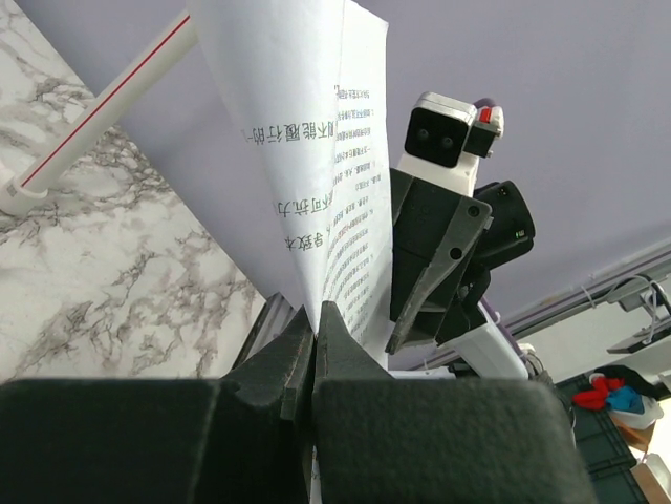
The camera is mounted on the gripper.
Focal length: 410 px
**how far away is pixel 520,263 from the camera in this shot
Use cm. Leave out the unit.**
75.3

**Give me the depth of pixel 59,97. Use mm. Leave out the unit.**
608

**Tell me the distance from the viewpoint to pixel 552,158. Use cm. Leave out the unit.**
66.6

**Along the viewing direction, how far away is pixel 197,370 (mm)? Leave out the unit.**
575

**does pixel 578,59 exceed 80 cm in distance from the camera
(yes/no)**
No.

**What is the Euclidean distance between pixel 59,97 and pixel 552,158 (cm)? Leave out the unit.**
77.2

